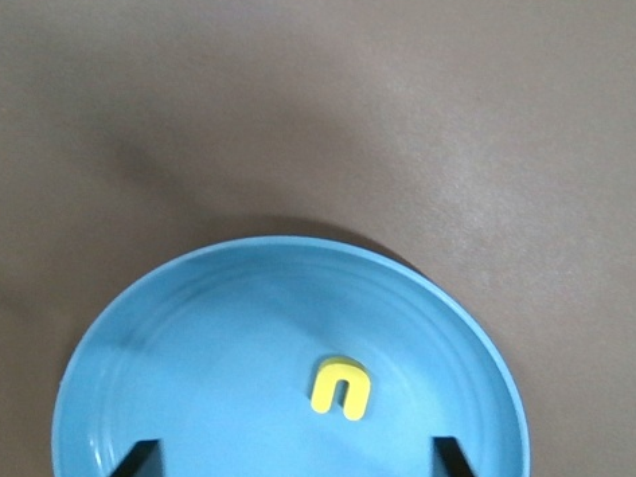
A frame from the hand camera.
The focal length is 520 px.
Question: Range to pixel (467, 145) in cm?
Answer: Around 21.0 centimetres

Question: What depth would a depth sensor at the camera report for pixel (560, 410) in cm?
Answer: Around 22.5 centimetres

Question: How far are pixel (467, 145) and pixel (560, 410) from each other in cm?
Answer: Around 12.5 centimetres

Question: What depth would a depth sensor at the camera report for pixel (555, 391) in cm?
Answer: Around 22.4 centimetres

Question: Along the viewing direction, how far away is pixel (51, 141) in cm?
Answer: Around 21.8 centimetres

